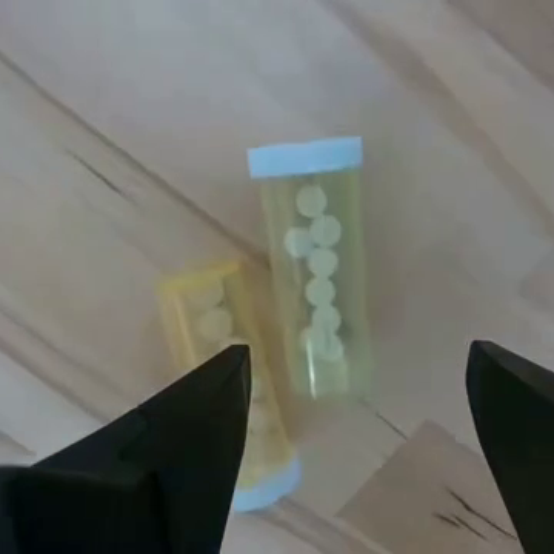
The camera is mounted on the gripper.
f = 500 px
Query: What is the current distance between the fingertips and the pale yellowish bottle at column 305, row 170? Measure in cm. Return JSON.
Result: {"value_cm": 4.7}
